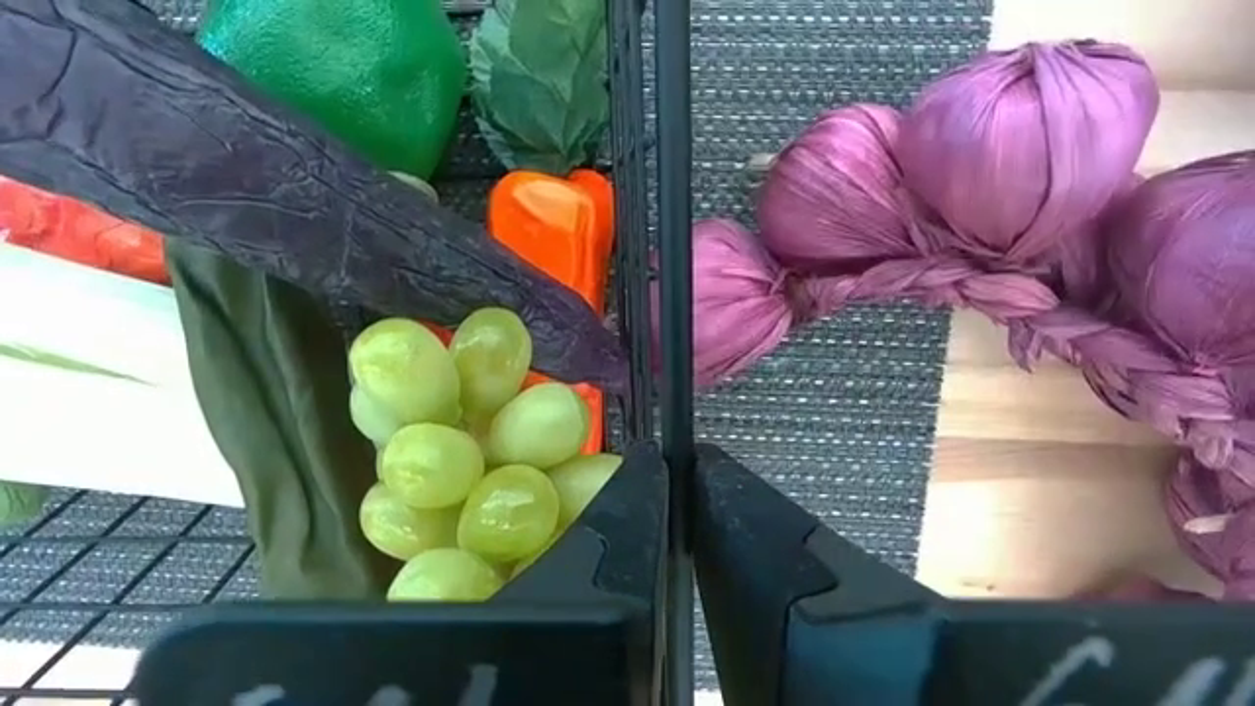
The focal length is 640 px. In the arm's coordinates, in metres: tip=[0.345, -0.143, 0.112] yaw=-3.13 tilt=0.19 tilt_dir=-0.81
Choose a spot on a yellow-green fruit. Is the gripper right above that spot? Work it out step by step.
Yellow-green fruit: pixel (434, 457)
Spot straight below the gripper: (694, 369)
Gap right in the picture ≈ -0.047 m
Gap up in the picture ≈ -0.003 m
Picture right, in the arm's axes = (cos(yaw), sin(yaw)) = (cos(-3.13), sin(-3.13)) = (-1.000, -0.012)
Picture up, in the arm's axes = (-sin(yaw), cos(yaw)) = (0.012, -1.000)
Move = gap right · picture right + gap up · picture up = -0.047 · (-1.000, -0.012) + (-0.003) · (0.012, -1.000) = (0.047, 0.004) m
Target = tip + move = (0.345, -0.143) + (0.047, 0.004) = (0.392, -0.139) m
Length of the move = √(0.047² + 0.004²) = 0.047 m
Lined up (within 0.02 m)? 0.047 ≥ 0.02, so no
